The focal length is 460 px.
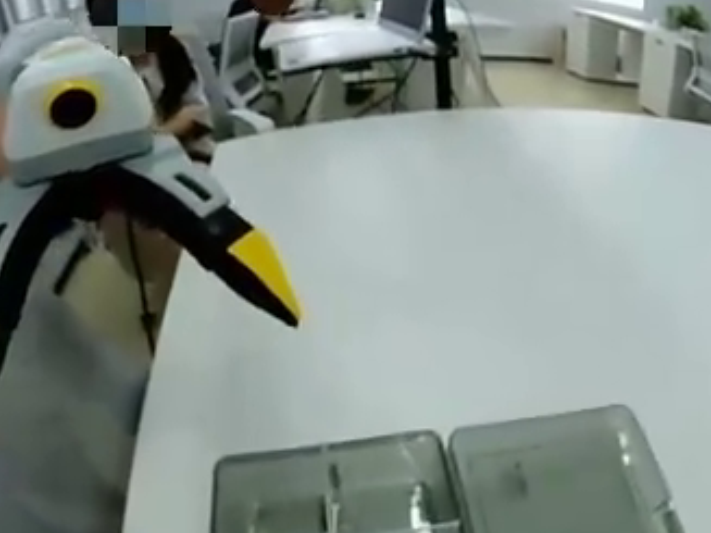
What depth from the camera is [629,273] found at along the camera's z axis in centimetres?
37.6

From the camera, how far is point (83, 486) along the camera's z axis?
23.9 cm

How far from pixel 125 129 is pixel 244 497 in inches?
7.87

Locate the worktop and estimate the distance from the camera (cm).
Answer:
[570, 233], 43.0 cm

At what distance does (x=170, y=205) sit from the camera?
0.221m

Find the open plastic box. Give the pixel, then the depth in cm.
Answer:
[238,505], 20.6 cm

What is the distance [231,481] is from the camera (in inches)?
8.15

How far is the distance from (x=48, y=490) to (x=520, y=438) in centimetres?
28.6

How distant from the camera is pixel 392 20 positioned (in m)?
0.879

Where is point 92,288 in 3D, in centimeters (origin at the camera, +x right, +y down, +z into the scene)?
(-116.8, 4.5, 182.3)

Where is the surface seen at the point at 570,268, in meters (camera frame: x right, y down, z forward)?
(0.193, -0.006, 0.385)

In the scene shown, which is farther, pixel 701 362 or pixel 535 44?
pixel 535 44

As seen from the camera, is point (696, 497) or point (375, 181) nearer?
point (696, 497)

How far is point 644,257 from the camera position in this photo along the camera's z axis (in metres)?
0.393

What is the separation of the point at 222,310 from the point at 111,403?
12.6 cm

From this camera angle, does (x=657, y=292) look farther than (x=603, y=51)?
No

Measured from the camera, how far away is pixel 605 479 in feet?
0.659

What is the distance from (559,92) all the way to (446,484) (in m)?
4.063

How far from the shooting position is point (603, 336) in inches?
12.44
